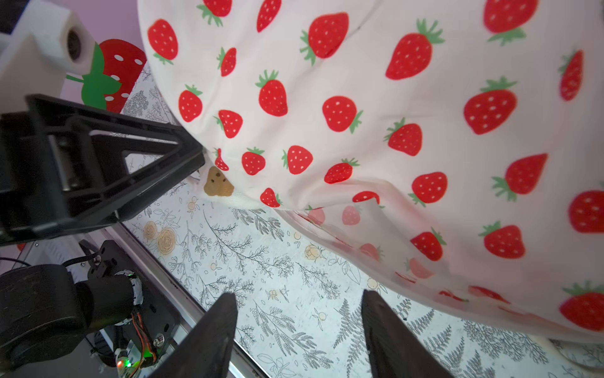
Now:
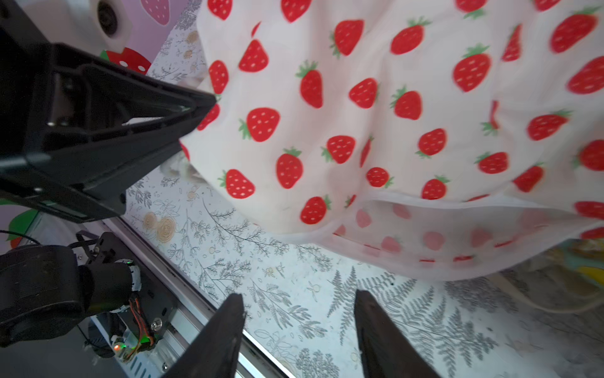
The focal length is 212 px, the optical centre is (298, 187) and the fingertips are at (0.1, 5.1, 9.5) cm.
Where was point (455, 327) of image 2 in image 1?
[474, 372]
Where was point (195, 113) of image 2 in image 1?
[182, 152]
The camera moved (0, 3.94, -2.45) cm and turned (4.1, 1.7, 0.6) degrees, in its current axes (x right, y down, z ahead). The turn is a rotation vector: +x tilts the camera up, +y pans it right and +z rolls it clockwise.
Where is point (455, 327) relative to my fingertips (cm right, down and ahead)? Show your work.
In image 1: (474, 372)
Lens distortion: small
Without the rotation = (474, 372) rotated by (-4.1, -1.7, -0.6) degrees = (477, 393)
Disparity in y = 393 - 327 = 66 px
Pixels from centre = 393 - 187 = 206 px
Depth = (focal length * move down - pixels from centre * move ahead) / disparity = (212 * 3.94 - 206 * (-2.45)) / 66 = (835.28 - (-504.7)) / 66 = 1339.98 / 66 = 20.3 cm
Right of the camera: about 15.2 cm
Down from the camera: about 12.6 cm
From the fingertips = (right, down, depth) - fingertips = (15.2, 12.6, 20.3) - (0.1, 5.1, 9.5) = (15.1, 7.5, 10.8) cm
Between the fingers? no
